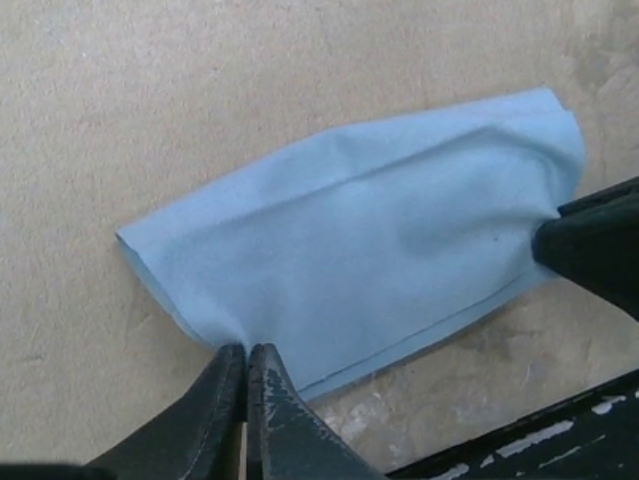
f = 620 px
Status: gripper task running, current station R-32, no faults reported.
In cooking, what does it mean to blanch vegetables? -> It means briefly boiling them and then cooling them quickly in iced water.
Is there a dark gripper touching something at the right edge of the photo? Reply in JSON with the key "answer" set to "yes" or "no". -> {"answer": "yes"}
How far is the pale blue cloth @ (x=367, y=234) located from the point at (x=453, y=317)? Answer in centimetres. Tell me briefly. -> My estimate is 3.6 centimetres.
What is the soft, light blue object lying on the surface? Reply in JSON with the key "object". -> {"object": "cloth"}
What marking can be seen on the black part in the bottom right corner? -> It has pale, scraped patches where the black finish looks worn away.
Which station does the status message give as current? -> Station R-32
